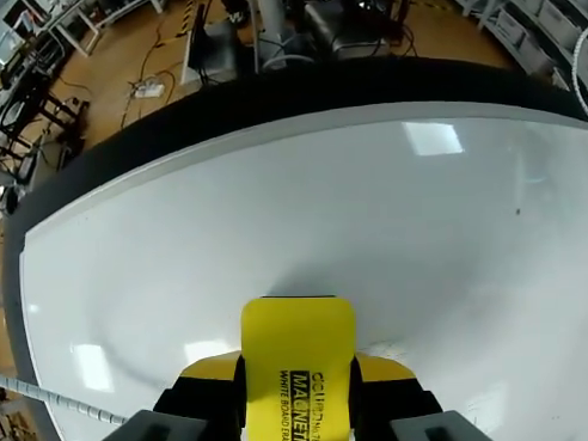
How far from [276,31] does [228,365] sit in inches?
43.47

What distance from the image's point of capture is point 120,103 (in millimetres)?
1271

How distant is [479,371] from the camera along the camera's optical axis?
0.111m

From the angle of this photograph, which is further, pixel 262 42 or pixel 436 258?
pixel 262 42

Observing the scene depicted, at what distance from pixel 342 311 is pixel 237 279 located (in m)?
0.071

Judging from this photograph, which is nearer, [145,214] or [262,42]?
[145,214]

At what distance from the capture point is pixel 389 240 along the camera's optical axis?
14.0cm

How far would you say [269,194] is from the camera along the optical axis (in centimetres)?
15.3

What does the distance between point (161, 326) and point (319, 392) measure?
0.113 meters

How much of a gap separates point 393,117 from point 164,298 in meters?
0.199

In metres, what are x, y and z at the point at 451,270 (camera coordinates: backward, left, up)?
(-0.131, -0.097, -0.029)

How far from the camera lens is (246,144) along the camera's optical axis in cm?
16.4

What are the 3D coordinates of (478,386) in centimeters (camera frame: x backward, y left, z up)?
(-10.8, -12.7, -10.9)

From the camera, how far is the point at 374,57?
0.604ft

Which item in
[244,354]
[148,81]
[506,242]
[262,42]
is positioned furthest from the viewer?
[148,81]

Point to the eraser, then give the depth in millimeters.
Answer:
[296, 372], 86 millimeters

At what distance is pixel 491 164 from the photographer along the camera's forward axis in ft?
0.476

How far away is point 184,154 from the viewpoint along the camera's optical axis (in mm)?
168
